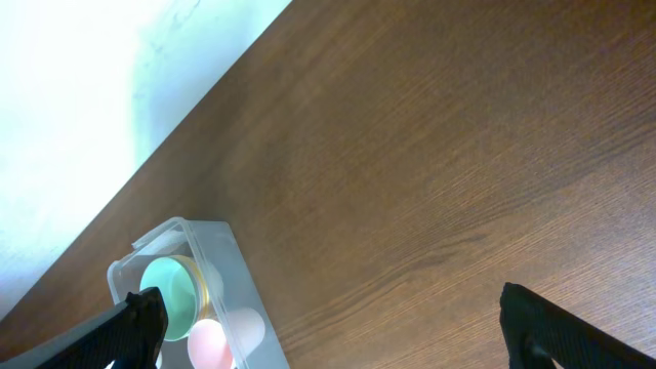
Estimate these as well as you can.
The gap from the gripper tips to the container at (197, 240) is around 39.0 centimetres.
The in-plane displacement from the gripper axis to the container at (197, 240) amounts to 17.3 centimetres to the left and 18.2 centimetres down.
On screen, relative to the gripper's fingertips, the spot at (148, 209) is higher.
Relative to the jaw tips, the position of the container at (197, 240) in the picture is higher.
